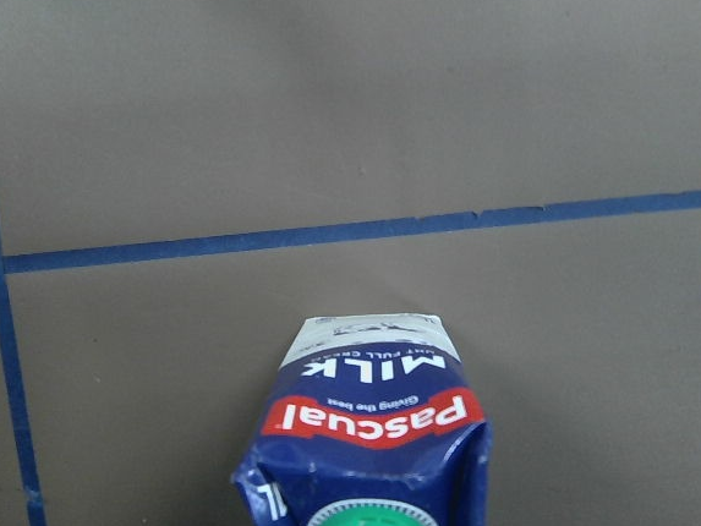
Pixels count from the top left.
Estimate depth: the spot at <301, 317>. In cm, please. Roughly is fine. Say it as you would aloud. Thirty-two centimetres.
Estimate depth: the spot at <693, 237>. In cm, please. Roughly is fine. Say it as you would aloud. Thirty-one centimetres.
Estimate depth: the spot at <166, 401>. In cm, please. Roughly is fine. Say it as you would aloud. Thirty-two centimetres.
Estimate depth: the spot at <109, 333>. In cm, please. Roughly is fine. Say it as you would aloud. Thirty-two centimetres.
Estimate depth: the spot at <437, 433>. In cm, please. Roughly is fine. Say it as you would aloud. Fourteen centimetres.
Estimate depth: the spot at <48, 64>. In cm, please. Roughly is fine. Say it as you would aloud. Thirty-one centimetres.
